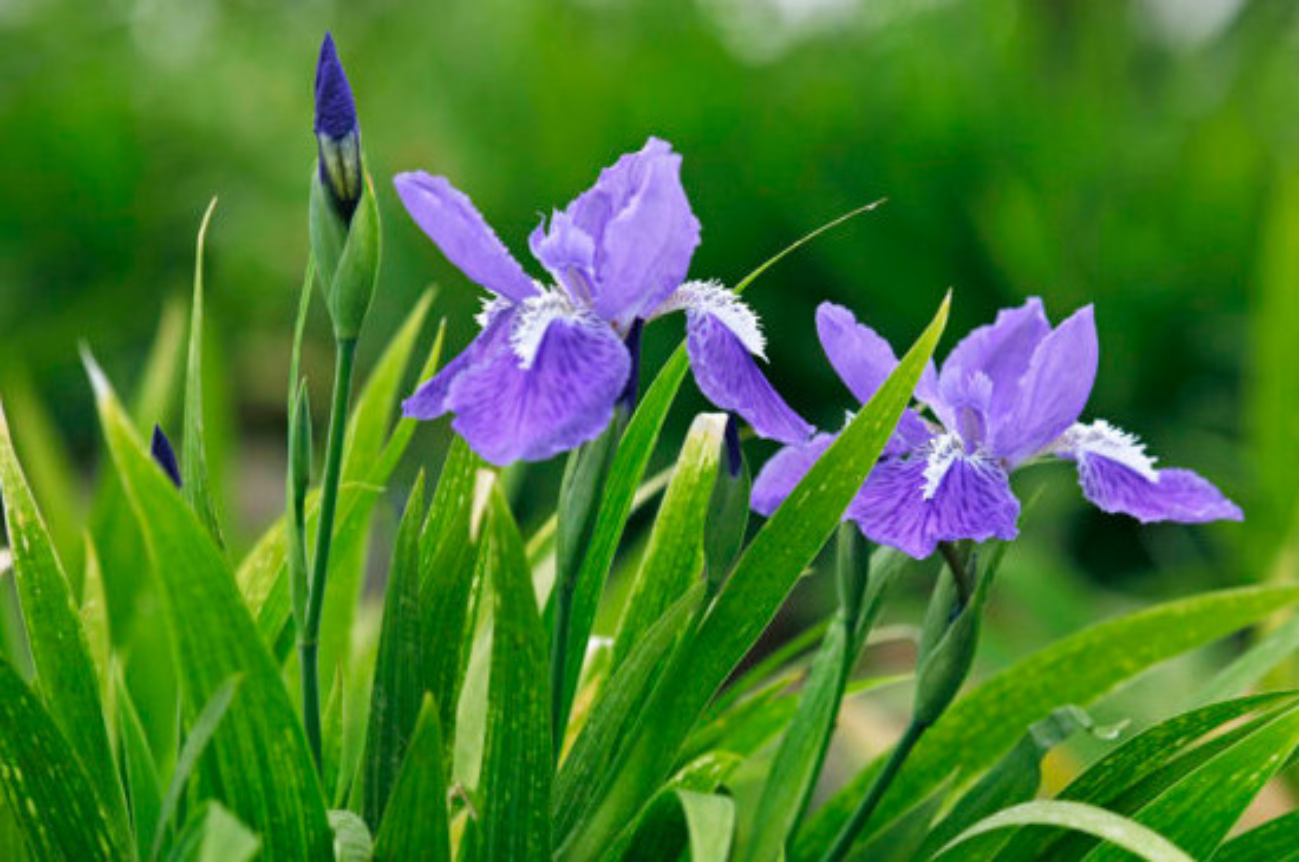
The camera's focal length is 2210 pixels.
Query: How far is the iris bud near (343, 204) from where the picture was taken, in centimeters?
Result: 43.3 centimeters or so.
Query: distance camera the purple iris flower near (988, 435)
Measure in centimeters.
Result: Its depth is about 44.7 centimeters.
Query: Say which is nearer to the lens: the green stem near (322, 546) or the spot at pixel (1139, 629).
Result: The green stem near (322, 546) is nearer the lens.
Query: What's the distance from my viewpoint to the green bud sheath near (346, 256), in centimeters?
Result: Depth: 43.2 centimeters.
